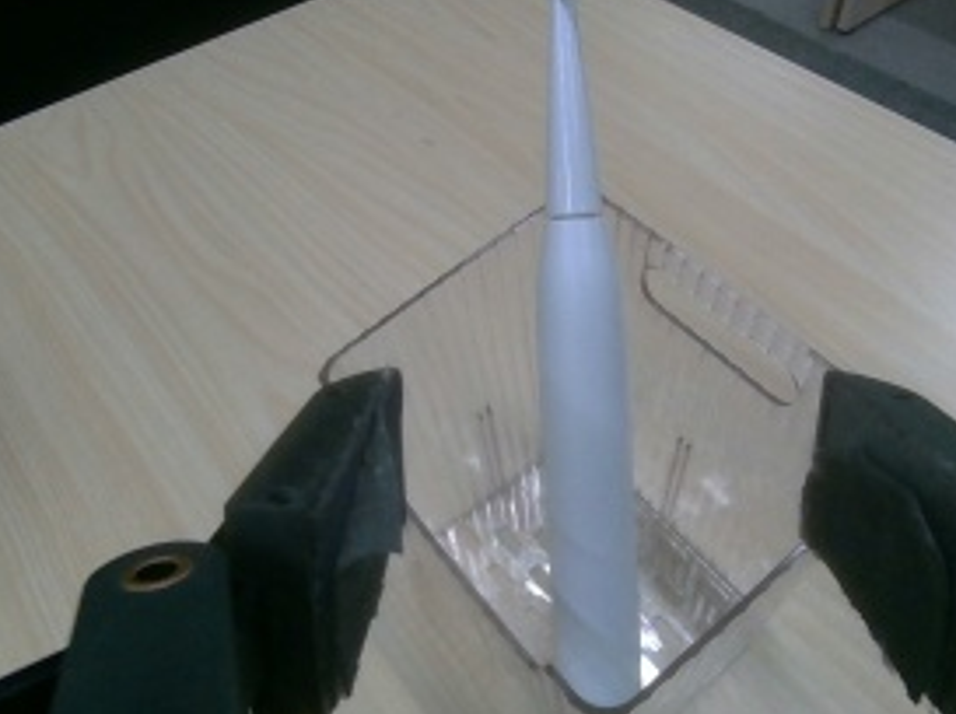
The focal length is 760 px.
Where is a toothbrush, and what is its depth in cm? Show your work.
Position in the image: (579, 425)
Opposite edges: (541, 331), (622, 326)
Size in the image = √((622 - 541)² + (331 - 326)²) = 81 px
Real size ≈ 2.1 cm
Depth = focal length × real size / size in the image = 760 × 2.1 / 81 = 19.7 cm
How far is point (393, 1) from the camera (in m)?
0.507
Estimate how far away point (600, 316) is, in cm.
19.7
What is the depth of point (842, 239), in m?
0.362
